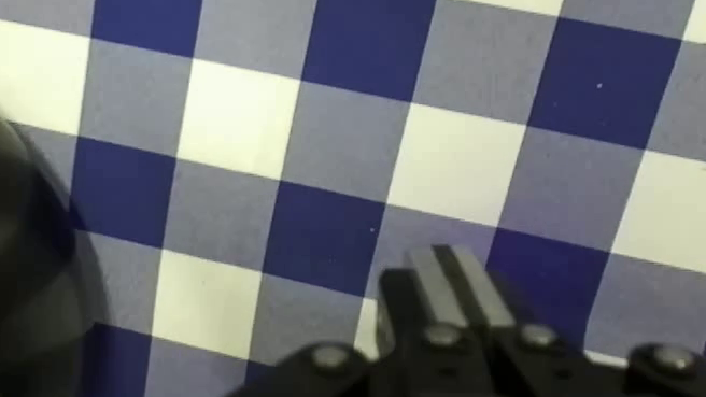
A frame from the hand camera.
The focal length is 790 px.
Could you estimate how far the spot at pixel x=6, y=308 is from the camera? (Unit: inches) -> 9.8 in
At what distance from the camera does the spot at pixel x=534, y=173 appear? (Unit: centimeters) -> 31.2 cm
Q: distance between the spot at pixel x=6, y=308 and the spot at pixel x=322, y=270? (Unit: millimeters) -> 129 mm
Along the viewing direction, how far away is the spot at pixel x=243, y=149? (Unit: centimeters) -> 32.2 cm
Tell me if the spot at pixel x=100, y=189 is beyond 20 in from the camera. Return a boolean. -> False
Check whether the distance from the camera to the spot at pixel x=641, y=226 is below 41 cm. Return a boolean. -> True
